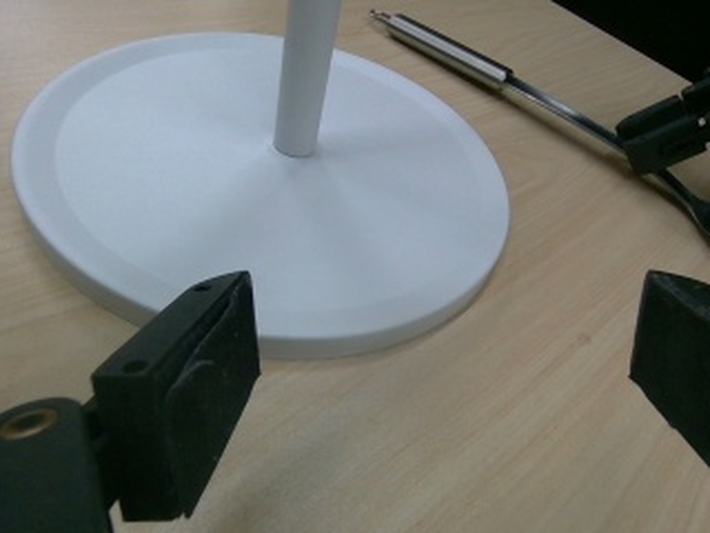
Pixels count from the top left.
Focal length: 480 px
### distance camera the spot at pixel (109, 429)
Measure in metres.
approximately 0.065 m

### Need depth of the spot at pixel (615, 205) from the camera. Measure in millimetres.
approximately 268 mm

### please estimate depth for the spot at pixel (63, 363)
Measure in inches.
approximately 5.8 in

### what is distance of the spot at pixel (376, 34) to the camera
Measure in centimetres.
approximately 35.3 cm

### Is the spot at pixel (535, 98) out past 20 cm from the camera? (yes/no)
yes

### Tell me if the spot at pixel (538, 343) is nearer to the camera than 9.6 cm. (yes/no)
no

